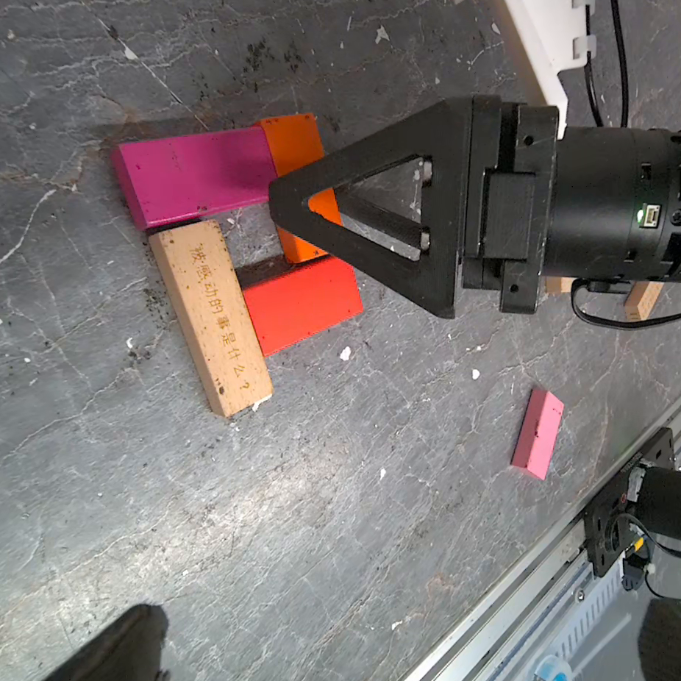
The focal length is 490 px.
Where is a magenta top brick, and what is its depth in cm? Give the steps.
Position in the image: (189, 177)
Edges: (122, 190), (270, 154)
Size in the image = √((270 - 122)² + (190 - 154)²) = 152 px
Actual size ≈ 6.1 cm
Depth = focal length · actual size / size in the image = 490 · 6.1 / 152 = 19.7 cm
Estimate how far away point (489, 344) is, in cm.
35.5
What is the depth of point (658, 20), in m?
0.526
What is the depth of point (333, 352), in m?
0.264
